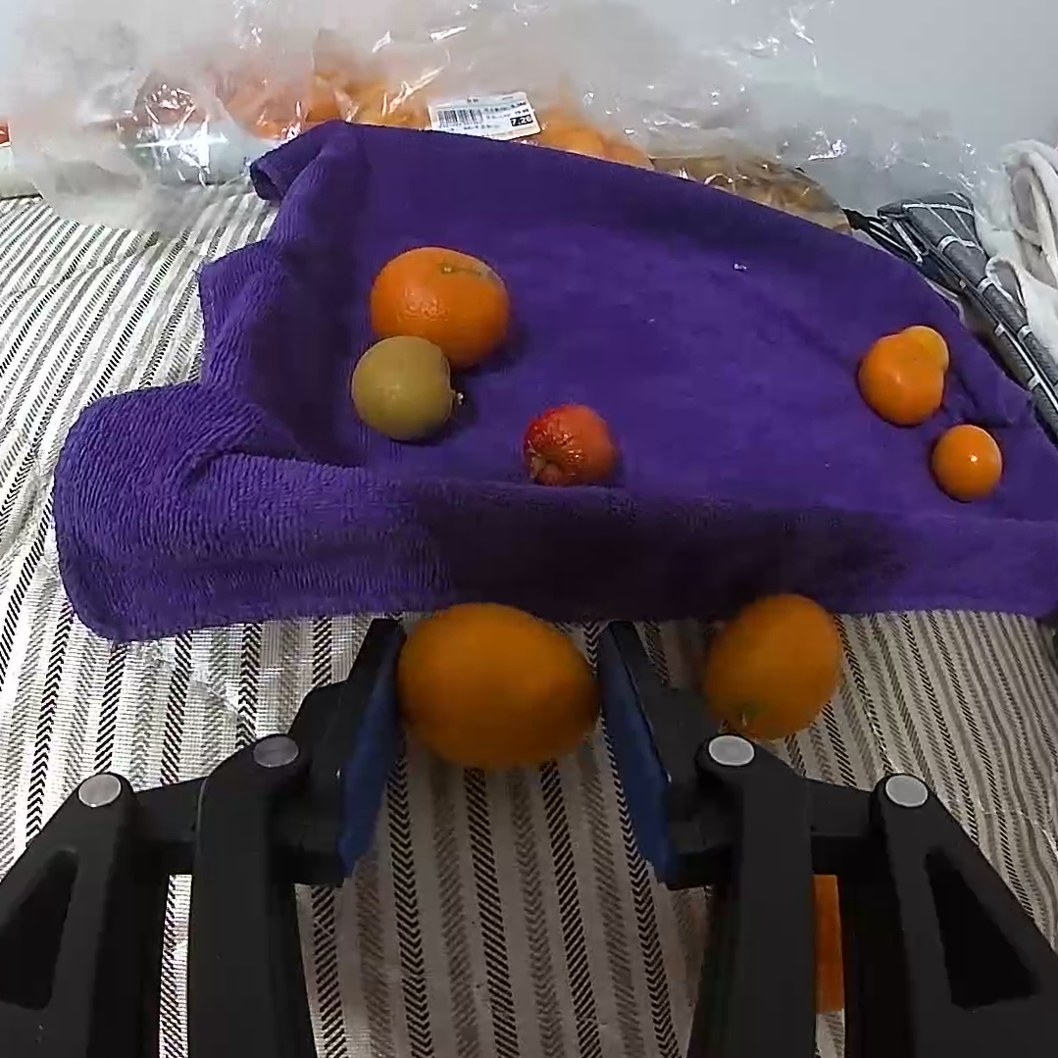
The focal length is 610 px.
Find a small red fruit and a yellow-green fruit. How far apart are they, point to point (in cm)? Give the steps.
Small red fruit: pixel (569, 446), depth: about 14.7 cm
Yellow-green fruit: pixel (400, 384), depth: about 14.5 cm
Gap in the image plane: about 4.4 cm
Depth gap = 14.7 - 14.5 = 0.2 cm
Straight-line distance = sqrt(gap in the image plane^2 + depth gap^2) = sqrt(4.4^2 + 0.2^2) = 4.4 cm
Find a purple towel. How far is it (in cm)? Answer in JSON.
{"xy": [716, 323], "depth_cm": 23.7}
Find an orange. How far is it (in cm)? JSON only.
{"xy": [492, 685], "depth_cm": 10.1}
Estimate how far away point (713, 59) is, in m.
0.301
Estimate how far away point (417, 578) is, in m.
0.119
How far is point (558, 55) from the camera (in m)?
0.292
